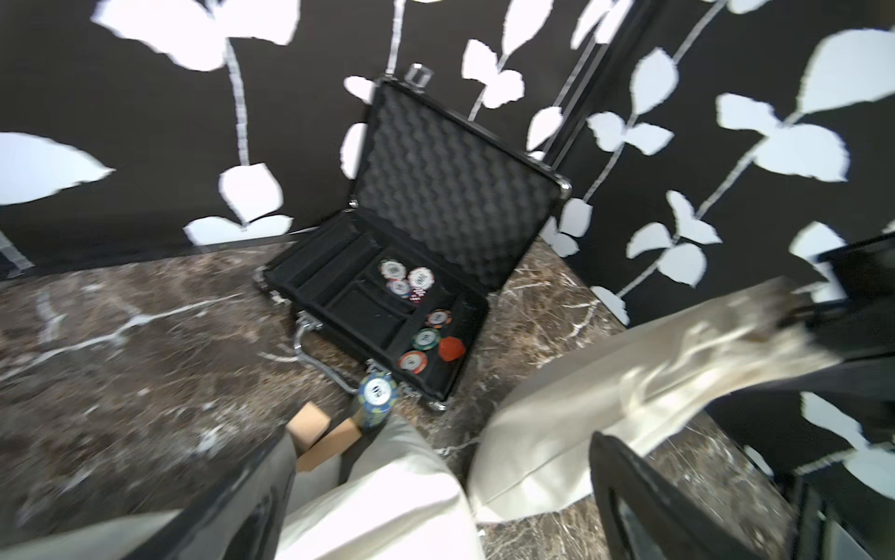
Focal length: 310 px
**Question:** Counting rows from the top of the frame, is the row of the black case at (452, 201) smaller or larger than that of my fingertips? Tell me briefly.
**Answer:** The row number is smaller for the black case at (452, 201).

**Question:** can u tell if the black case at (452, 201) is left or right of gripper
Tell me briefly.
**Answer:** Looks like right.

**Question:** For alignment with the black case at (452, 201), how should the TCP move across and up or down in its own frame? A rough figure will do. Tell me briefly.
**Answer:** Move 0.02 m to the right and 0.04 m down.

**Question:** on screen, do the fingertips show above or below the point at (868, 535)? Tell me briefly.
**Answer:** In the image, the fingertips are above the point at (868, 535).

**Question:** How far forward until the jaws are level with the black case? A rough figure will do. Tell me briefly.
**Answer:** Still 0.42 m.

